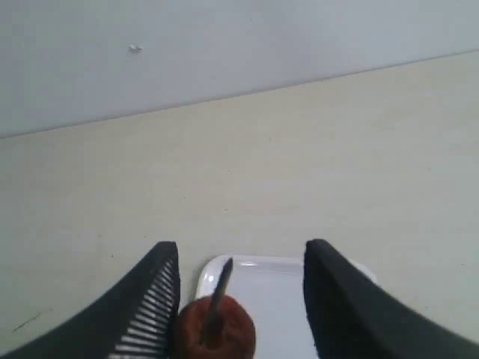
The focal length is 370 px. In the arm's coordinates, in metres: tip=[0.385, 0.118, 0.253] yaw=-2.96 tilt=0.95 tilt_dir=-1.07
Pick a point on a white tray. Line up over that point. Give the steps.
White tray: pixel (265, 284)
Spot straight below the gripper: (352, 343)
Error right in the picture: about -0.084 m
Error up in the picture: about 0.059 m
Picture right, in the arm's axes = (cos(yaw), sin(yaw)) = (cos(-2.96), sin(-2.96)) = (-0.984, -0.181)
Picture up, in the arm's axes = (-sin(yaw), cos(yaw)) = (0.181, -0.984)
Move = error right * picture right + error up * picture up = -0.084 * (-0.984, -0.181) + 0.059 * (0.181, -0.984) = (0.093, -0.043) m
New position = tip + move = (0.385, 0.118) + (0.093, -0.043) = (0.478, 0.075) m
Distance to move = sqrt(0.093^2 + (-0.043)^2) = 0.102 m
Lined up before the move (within 0.02 m)? 0.102 >= 0.02, so no
